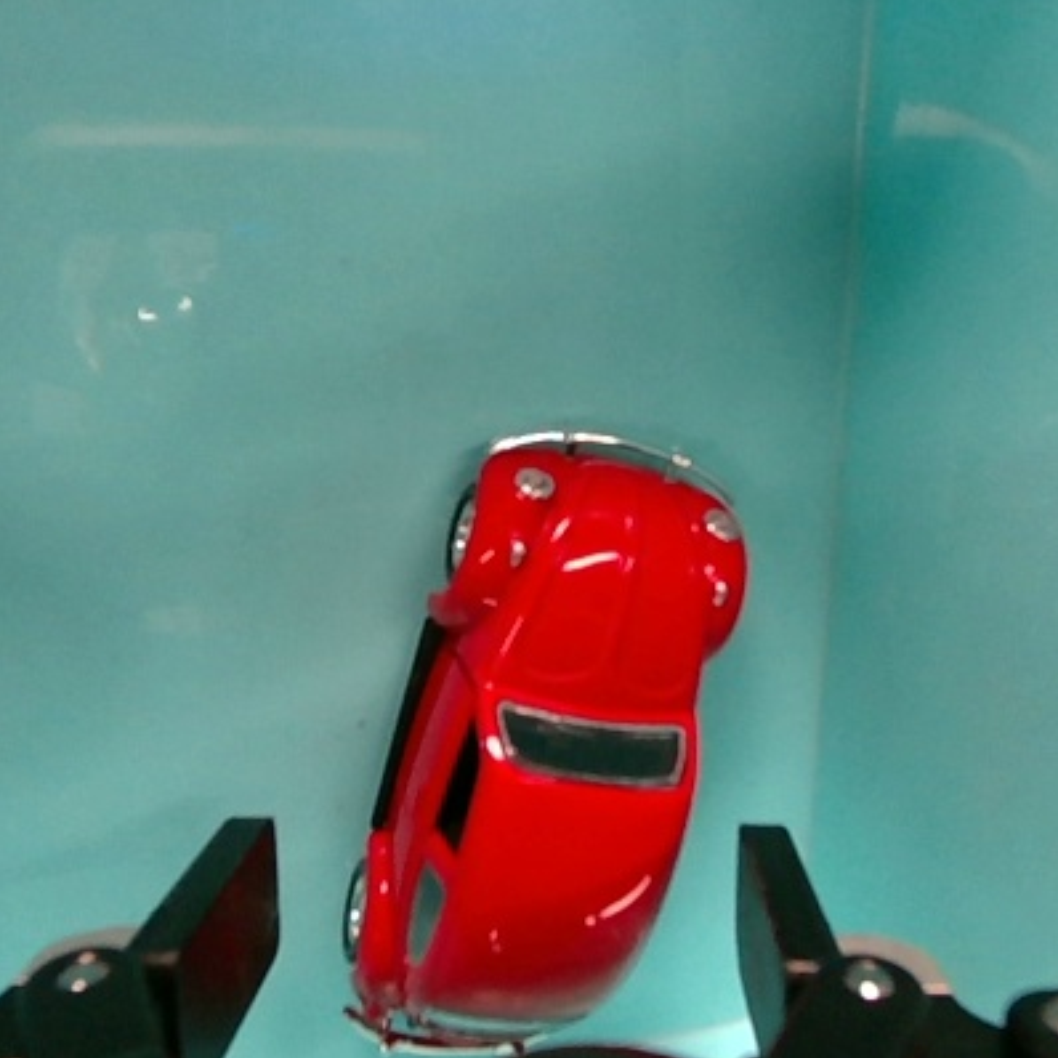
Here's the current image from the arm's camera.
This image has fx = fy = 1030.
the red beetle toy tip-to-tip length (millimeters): 109
